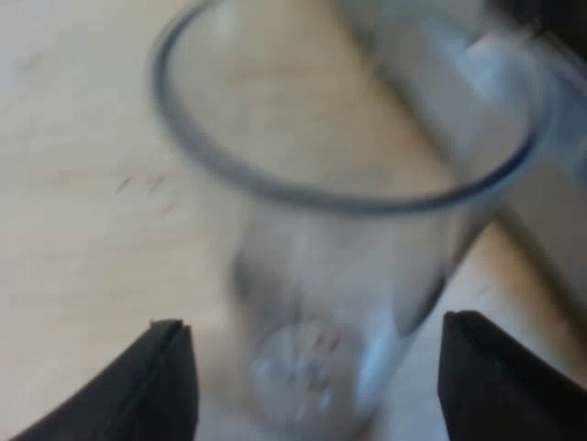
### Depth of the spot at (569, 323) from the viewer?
Around 18 centimetres

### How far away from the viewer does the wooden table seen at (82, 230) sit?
Around 20 centimetres

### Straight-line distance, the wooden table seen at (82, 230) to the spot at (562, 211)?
Around 16 centimetres

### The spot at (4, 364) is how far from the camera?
Around 17 centimetres

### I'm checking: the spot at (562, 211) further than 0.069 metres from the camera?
Yes

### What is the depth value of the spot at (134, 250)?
Around 19 centimetres

